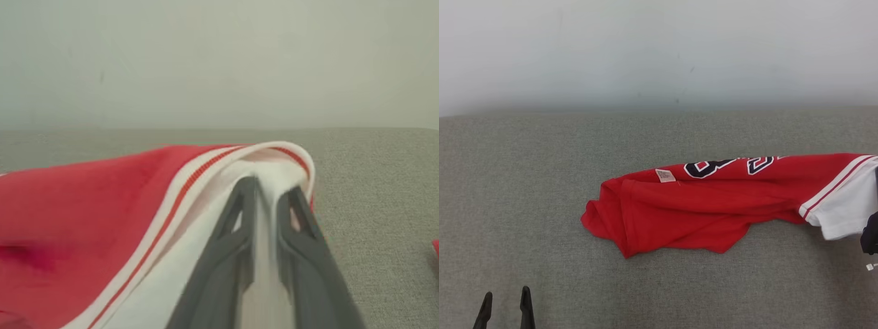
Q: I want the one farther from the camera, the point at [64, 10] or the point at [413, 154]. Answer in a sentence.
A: The point at [64, 10] lies farther out.
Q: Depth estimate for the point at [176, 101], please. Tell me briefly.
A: Maybe 0.537 m.
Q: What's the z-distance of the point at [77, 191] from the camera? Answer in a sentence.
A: The depth is 0.159 m.
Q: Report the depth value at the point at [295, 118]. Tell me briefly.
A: Looks like 0.539 m.
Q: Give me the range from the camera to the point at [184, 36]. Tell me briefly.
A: Approximately 0.483 m.
